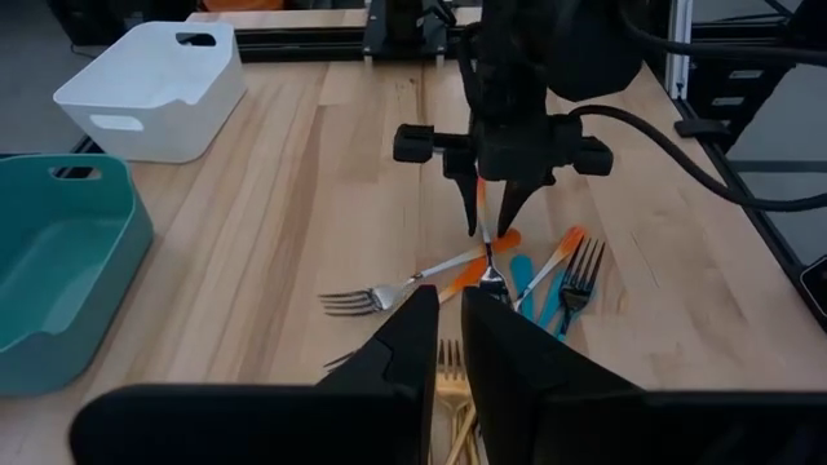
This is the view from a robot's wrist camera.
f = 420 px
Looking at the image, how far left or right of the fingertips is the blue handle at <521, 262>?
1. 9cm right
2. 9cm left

1.

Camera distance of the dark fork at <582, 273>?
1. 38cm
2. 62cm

1.

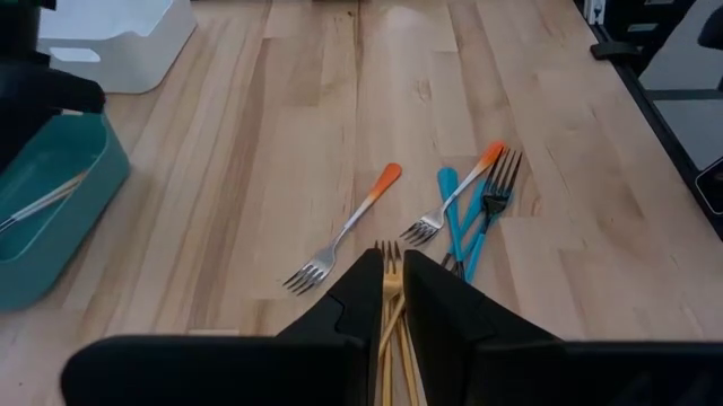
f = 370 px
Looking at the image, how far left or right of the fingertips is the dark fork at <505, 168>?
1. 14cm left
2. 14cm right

2.

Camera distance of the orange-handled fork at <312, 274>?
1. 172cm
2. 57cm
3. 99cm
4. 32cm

4.

